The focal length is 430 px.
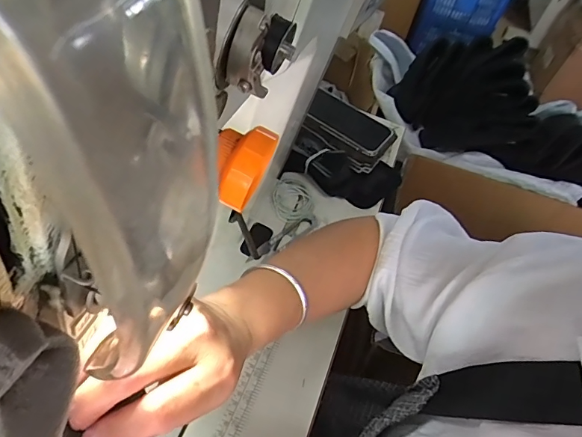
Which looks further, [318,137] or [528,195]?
[528,195]

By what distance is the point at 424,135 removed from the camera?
3.424 feet

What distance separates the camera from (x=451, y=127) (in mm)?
1014

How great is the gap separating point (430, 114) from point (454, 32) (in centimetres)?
163.7

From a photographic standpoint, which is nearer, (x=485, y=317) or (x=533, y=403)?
(x=533, y=403)

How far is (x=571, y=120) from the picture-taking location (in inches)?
39.82

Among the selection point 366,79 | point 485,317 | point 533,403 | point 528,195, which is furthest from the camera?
point 366,79

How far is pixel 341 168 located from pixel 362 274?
0.265 meters

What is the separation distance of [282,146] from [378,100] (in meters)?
0.570

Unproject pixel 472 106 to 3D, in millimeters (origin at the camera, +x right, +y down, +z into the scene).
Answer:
(422, -260, 994)

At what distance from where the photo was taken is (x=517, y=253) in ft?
0.996

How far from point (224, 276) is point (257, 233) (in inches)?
2.86

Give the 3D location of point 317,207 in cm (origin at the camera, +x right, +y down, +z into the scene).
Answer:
(3.7, -1.5, 59.1)

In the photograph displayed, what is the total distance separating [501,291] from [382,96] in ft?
2.801

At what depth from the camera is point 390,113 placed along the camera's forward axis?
105.9 cm

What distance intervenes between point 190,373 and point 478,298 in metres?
0.201

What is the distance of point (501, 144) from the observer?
969mm

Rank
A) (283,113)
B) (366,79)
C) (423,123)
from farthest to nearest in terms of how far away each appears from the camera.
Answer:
(366,79) → (423,123) → (283,113)

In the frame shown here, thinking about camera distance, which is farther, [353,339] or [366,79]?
[366,79]

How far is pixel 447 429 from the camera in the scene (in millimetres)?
301

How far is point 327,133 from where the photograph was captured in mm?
649

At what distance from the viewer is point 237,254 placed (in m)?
0.519

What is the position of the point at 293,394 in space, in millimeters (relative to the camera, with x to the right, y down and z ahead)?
(3, 178, 432)
